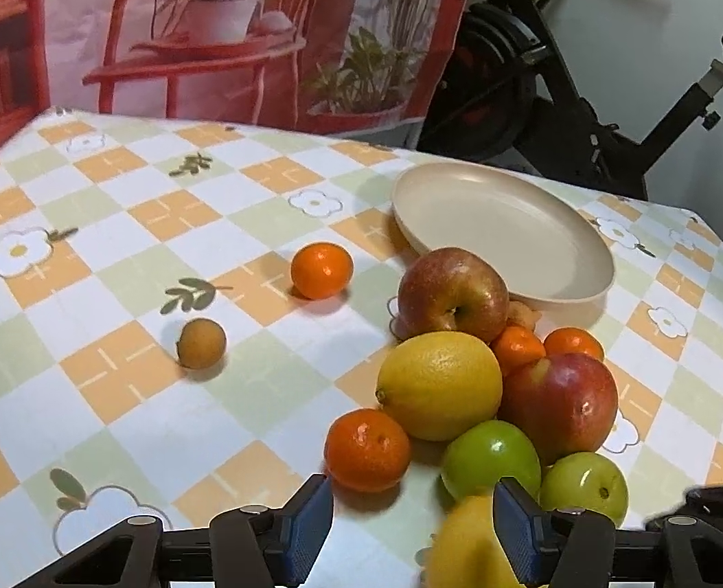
[request] depth from camera for the surface at 405,401
(1) 9 inches (2) 5 inches
[reply] (1)
[request] depth from camera for the surface at 146,544
(1) 3 inches (2) 6 inches
[reply] (1)
[request] depth from camera for the surface at 301,212
(1) 8 inches (2) 32 inches (3) 64 inches (4) 16 inches
[reply] (4)
[request] depth from camera for the surface at 623,227
(1) 12 inches (2) 21 inches
[reply] (2)
[request] depth from camera for the surface at 327,368
(1) 8 inches (2) 5 inches (3) 11 inches
[reply] (3)
[request] depth from camera for the surface at 100,385
(1) 5 inches (2) 10 inches
[reply] (2)
[request] Tell me the distance between the camera and the surface at 251,35.
(1) 34 inches (2) 23 inches
[reply] (1)
[request] How far apart, point to point, are the surface at 146,544 and the surface at 100,385?
(1) 8 inches (2) 5 inches
[reply] (1)
